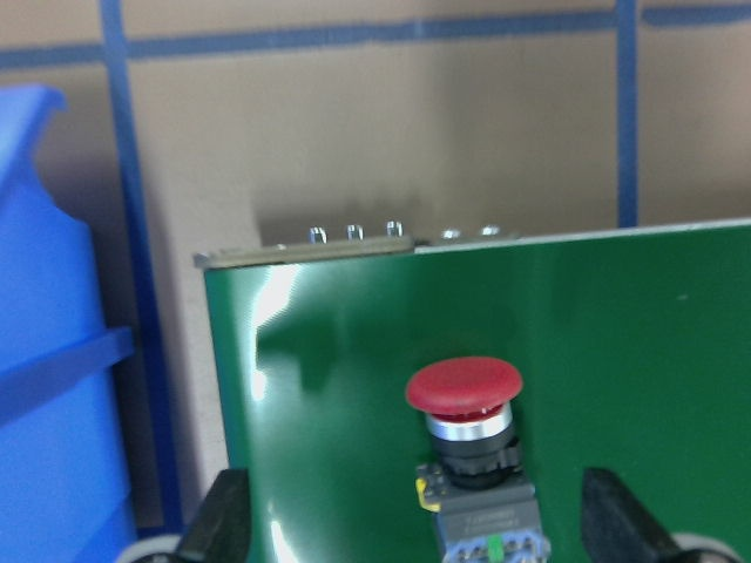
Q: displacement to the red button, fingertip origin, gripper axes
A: right by 2.1 cm, up by 1.5 cm and forward by 4.2 cm
